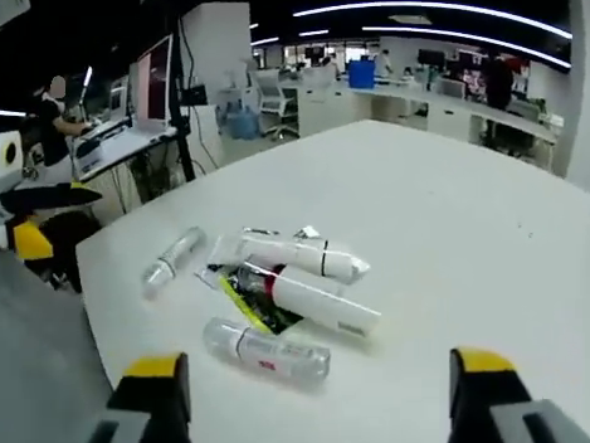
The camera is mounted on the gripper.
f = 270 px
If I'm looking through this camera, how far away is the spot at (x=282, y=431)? Roughly 170 millimetres
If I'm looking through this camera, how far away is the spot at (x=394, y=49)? Roughly 4847 millimetres
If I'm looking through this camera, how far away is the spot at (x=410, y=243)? Roughly 362 millimetres
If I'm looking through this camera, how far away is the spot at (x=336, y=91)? Roughly 2511 millimetres
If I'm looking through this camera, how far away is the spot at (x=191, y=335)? Roughly 260 millimetres
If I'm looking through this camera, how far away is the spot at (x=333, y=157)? Roughly 674 millimetres
